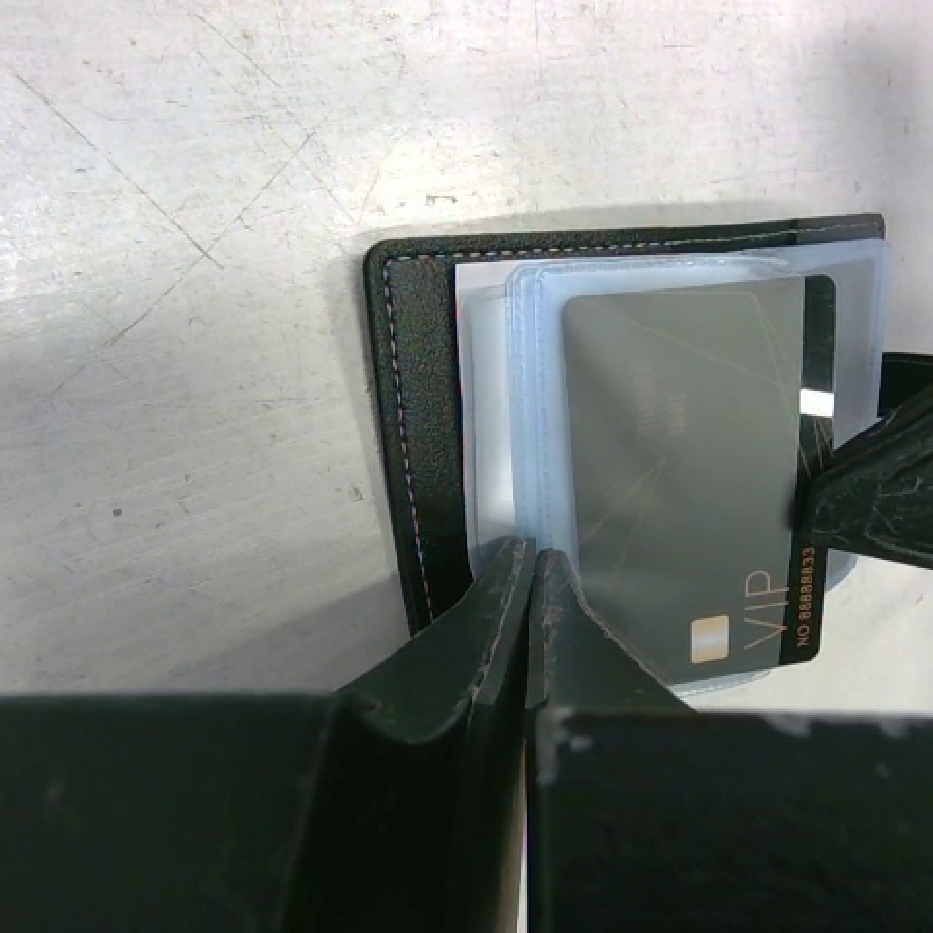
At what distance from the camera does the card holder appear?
130 mm

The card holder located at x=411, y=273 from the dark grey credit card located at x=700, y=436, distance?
62 mm

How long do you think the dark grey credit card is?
81 mm

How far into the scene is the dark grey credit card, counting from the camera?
150 mm

